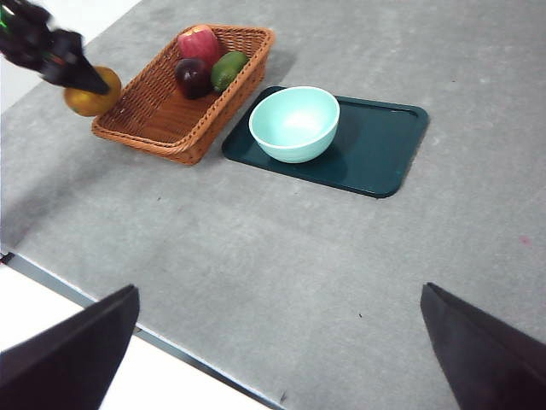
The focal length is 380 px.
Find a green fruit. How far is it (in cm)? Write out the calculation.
Pixel: (227, 69)
Opposite edges: (212, 85), (241, 52)
Span in the image = √((241 − 212)² + (85 − 52)²) = 44 px
Actual span ≈ 7.1 cm
Depth = focal length × actual span ÷ span in the image = 380 × 7.1 ÷ 44 = 61.3 cm
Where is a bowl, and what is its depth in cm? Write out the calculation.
Pixel: (293, 124)
Opposite edges: (248, 125), (338, 125)
Span in the image = 338 − 248 = 90 px
Actual span ≈ 11.8 cm
Depth = focal length × actual span ÷ span in the image = 380 × 11.8 ÷ 90 = 49.8 cm
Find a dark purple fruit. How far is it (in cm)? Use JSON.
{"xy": [194, 76], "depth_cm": 61.5}
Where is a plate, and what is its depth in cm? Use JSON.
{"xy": [376, 144], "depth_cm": 52.2}
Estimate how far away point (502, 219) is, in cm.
42.2
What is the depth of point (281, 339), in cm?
39.3
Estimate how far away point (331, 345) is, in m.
0.379
